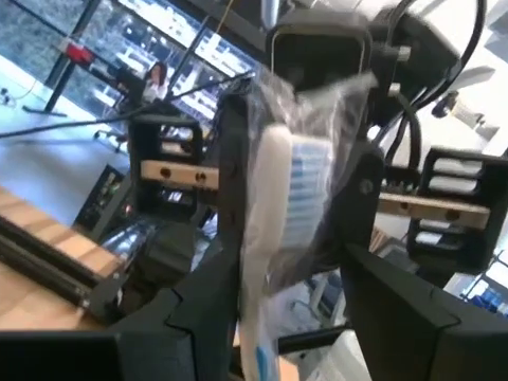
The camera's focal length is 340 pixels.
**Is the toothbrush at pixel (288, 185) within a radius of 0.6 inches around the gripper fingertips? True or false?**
false

